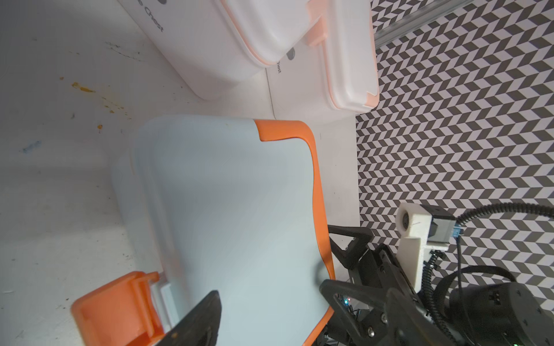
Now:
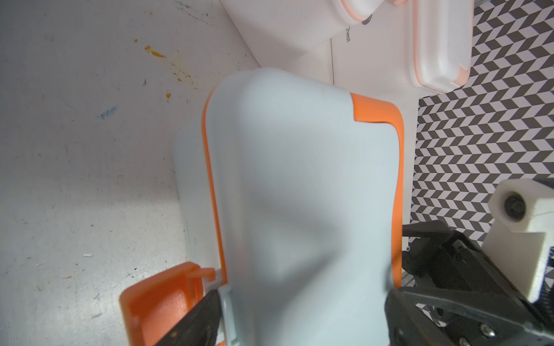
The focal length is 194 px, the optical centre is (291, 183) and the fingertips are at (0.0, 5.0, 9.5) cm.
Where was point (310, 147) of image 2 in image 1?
[219, 167]
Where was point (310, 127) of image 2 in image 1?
[217, 152]
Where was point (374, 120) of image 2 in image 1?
[281, 137]
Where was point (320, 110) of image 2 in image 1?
[225, 139]
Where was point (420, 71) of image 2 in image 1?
[335, 98]
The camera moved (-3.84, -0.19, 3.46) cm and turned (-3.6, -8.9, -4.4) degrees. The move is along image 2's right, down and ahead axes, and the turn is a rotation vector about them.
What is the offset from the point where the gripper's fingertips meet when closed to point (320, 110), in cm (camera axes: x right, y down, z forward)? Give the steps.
In image 1: (225, 139)
Lens distortion: small
With the camera's turn undone = (225, 139) rotated by (3.6, 8.9, 4.4) degrees = (260, 124)
Parallax in x = 260 - 320 = -60 px
Pixels from centre = 260 - 291 = -31 px
Depth = (focal length · move right - pixels from centre · move ahead) / parallax = (194 · (-3.84) - (-31) · 3.46) / (-60) = (-744.96 - (-107.26)) / (-60) = -637.7 / (-60) = 10.6 cm
Right of the camera ≈ 1.6 cm
Down from the camera ≈ -3.7 cm
From the fingertips = (right, down, depth) - fingertips = (1.6, -3.7, 10.6) - (0.0, 5.0, 9.5) = (1.6, -8.7, 1.1) cm
Is that point where the fingertips would close? no
